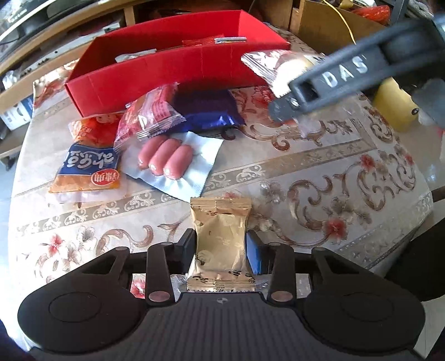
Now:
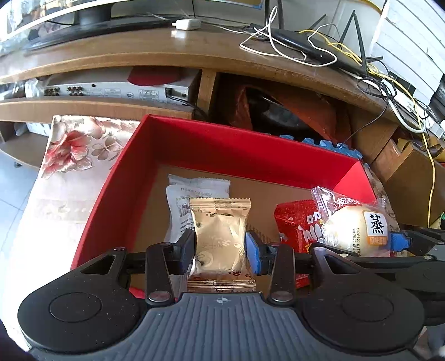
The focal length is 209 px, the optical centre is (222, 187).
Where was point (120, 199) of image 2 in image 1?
[89, 69]
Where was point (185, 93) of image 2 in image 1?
[118, 26]
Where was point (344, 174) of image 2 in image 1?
[238, 23]
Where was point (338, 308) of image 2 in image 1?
on the gripper
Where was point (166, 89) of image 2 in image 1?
[105, 29]
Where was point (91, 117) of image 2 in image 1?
[61, 67]
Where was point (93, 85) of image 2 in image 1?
[56, 52]
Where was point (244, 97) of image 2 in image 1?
[158, 15]
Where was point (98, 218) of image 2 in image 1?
[78, 69]
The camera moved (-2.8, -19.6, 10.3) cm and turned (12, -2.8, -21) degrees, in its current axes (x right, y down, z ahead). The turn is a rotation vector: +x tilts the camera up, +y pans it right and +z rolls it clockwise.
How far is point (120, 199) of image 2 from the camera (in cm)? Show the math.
Match in image 1: (89, 69)
Lens distortion: too large to triangulate
Estimated depth ≈ 17.3 cm
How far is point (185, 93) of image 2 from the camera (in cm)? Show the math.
Match in image 1: (118, 26)
Lens distortion: too large to triangulate
Estimated depth ≈ 29.3 cm
